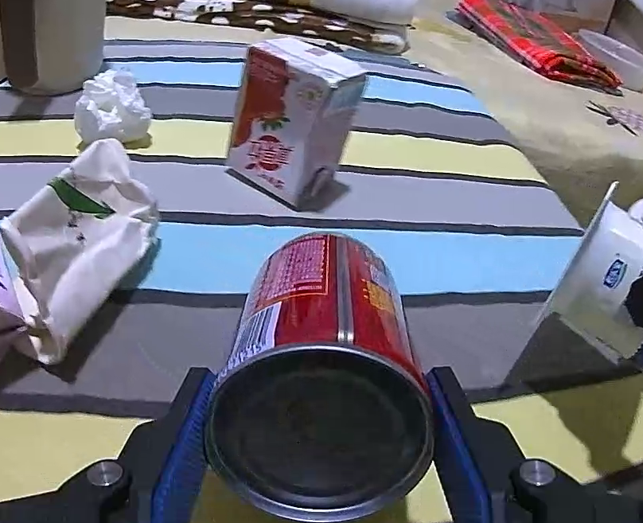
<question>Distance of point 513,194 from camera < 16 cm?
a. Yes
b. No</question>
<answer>b. No</answer>
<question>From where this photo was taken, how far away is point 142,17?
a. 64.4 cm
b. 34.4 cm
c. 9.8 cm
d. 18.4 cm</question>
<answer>a. 64.4 cm</answer>
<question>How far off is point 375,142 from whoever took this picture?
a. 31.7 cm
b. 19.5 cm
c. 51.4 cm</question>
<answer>a. 31.7 cm</answer>
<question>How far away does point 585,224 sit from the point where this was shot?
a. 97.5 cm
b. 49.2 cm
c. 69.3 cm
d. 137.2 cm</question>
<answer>c. 69.3 cm</answer>
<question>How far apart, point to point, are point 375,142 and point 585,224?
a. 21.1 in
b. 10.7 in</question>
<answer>a. 21.1 in</answer>
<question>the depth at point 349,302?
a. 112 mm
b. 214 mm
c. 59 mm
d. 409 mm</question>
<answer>a. 112 mm</answer>
